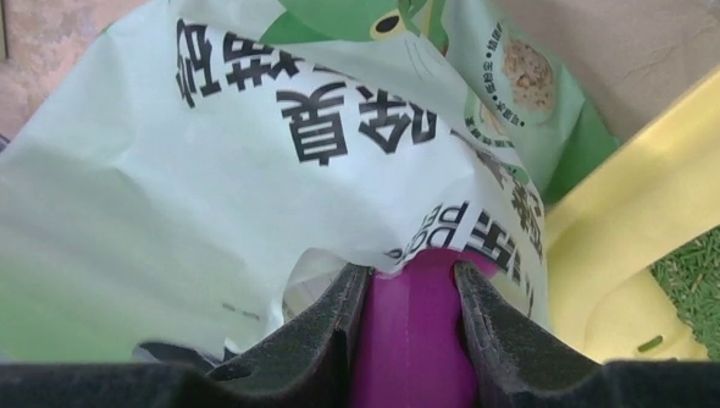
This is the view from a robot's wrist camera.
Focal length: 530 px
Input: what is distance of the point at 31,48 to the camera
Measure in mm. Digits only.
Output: 482
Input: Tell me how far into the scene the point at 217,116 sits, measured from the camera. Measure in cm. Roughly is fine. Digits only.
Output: 17
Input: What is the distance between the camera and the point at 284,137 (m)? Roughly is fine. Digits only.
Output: 0.16
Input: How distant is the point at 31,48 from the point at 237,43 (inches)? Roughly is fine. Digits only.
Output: 16
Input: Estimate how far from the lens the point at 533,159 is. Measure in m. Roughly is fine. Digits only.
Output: 0.23
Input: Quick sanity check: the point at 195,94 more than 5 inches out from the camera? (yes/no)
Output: Yes.
